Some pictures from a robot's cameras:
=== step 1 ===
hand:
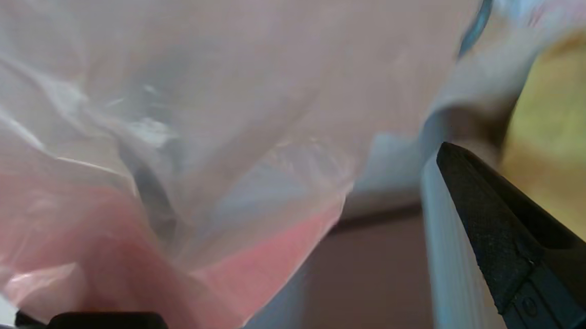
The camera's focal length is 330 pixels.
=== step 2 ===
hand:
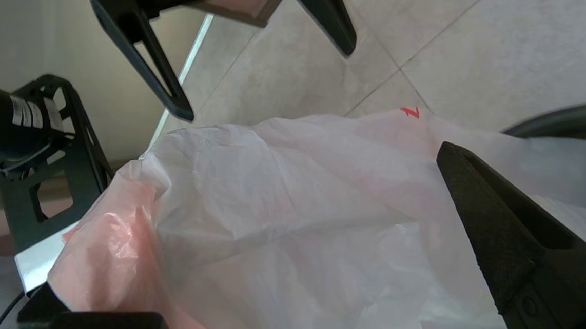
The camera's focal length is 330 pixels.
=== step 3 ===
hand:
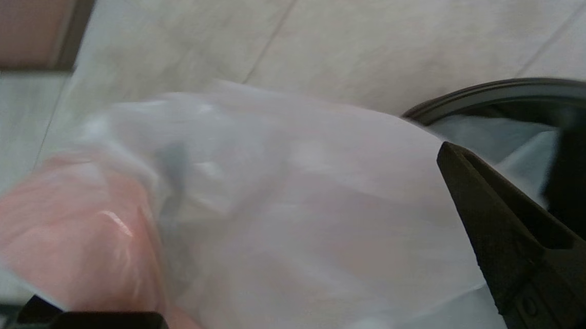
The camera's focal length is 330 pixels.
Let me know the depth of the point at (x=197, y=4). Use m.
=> Approximately 0.520 m.
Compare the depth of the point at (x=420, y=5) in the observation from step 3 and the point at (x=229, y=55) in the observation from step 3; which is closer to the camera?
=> The point at (x=420, y=5) in the observation from step 3.
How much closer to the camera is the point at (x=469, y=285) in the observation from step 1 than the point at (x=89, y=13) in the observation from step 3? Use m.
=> 0.093 m.
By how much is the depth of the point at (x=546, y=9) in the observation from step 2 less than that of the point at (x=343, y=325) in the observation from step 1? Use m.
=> 0.509 m.
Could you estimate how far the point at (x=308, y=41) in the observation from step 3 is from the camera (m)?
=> Approximately 0.483 m.
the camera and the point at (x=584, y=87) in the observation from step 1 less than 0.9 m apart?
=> Yes.
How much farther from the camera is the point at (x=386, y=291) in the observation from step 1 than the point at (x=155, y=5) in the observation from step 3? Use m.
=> 0.385 m.
